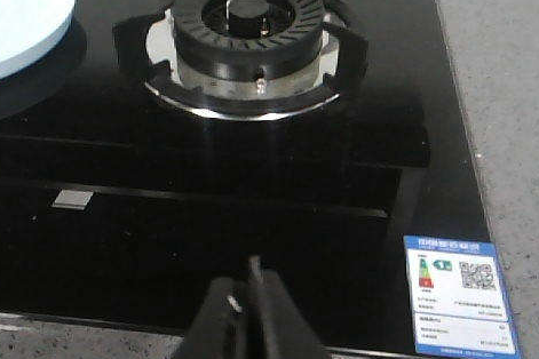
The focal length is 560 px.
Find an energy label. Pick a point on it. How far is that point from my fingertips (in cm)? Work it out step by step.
Where the fingertips would meet: pixel (250, 319), depth ≈ 11.7 cm
Energy label: pixel (459, 298), depth ≈ 27.0 cm
Forward = object depth - fingertip depth = 27.0 - 11.7 = 15.3 cm
Right of the fingertips ≈ 10.4 cm
Down from the fingertips ≈ 3.2 cm
Total distance = sqrt(forward^2 + right^2 + down^2) = sqrt(15.3^2 + 10.4^2 + 3.2^2) = 18.8 cm
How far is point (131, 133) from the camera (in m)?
0.357
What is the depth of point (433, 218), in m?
0.304
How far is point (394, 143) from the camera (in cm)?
34.6
